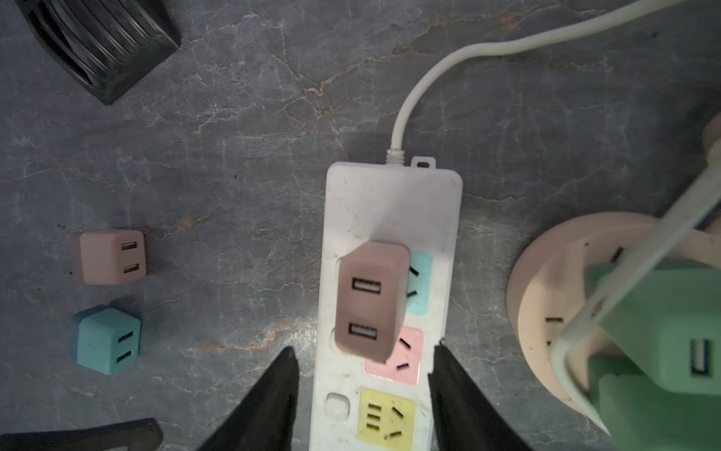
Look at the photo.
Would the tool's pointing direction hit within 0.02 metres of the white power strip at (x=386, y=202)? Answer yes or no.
no
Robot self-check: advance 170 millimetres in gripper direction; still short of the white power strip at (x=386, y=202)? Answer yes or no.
no
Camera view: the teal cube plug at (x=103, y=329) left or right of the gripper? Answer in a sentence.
Compared with the jaws, the teal cube plug at (x=103, y=329) is off to the left.
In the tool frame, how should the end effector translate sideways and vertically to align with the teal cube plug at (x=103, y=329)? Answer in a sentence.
To center the teal cube plug at (x=103, y=329) on the tool axis, the gripper moves 21.8 centimetres left and 8.3 centimetres down.
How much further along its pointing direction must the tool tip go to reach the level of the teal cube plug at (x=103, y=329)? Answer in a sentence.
The teal cube plug at (x=103, y=329) lies ahead of the gripper tips, along the gripper axis, by 8.7 centimetres.
